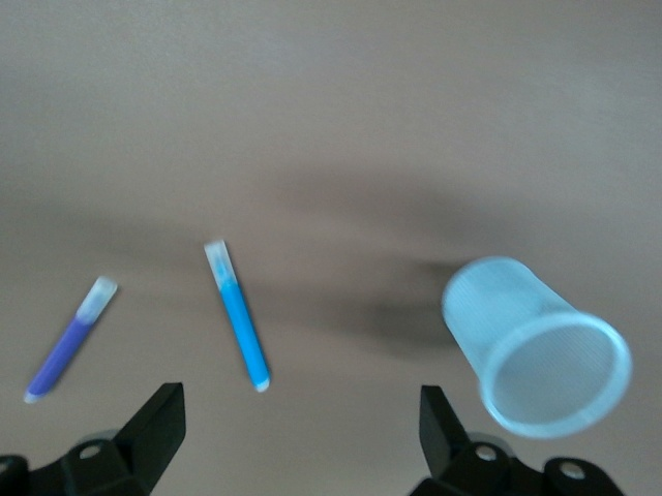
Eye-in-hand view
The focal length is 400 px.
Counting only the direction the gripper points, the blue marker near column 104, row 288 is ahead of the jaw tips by 15.4 cm.
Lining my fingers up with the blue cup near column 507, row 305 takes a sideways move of 12.5 cm right.
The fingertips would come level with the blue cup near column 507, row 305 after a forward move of 9.7 cm.
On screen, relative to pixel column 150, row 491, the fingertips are higher.
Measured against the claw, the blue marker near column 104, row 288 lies left.
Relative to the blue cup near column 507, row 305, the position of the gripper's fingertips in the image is lower.
